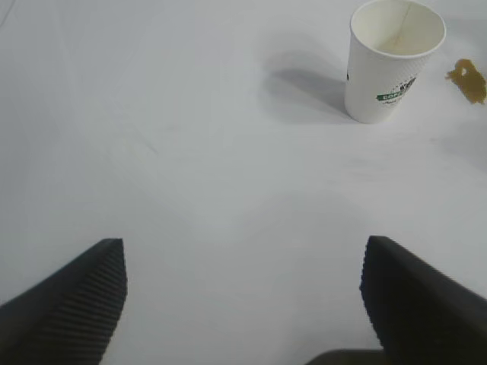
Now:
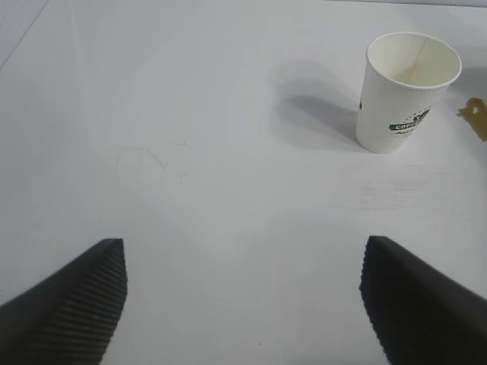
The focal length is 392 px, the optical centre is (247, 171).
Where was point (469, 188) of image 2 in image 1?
[458, 152]
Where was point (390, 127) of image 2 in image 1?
[378, 97]
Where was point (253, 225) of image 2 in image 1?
[247, 204]
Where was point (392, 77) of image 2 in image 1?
[376, 47]
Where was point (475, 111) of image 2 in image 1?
[463, 73]
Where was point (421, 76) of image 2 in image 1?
[407, 42]
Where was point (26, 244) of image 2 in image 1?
[28, 238]
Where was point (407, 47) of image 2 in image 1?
[391, 14]
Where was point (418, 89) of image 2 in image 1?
[402, 58]
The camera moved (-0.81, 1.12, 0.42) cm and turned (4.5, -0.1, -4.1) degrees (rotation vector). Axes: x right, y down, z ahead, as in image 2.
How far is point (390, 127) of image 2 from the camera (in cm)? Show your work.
In image 1: (378, 97)
Lens distortion: small
Without the rotation = (378, 97) rotated by (-4.5, 0.1, 4.1) degrees = (381, 138)
Shift in y = 138 - 127 = 11 px
Pixels from centre = 138 - 171 = -33 px
Depth = (focal length * move down - pixels from centre * move ahead) / shift = (392 * 1.12 - (-33) * 0.42) / 11 = (439.04 - (-13.86)) / 11 = 452.9 / 11 = 41.2 cm
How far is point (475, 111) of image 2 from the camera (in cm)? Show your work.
In image 1: (463, 73)
Lens distortion: small
Without the rotation = (463, 73) rotated by (-4.5, 0.1, 4.1) degrees = (466, 120)
Shift in x = 466 - 475 = -9 px, too small to triangulate
Depth by eye ≈ 49.9 cm
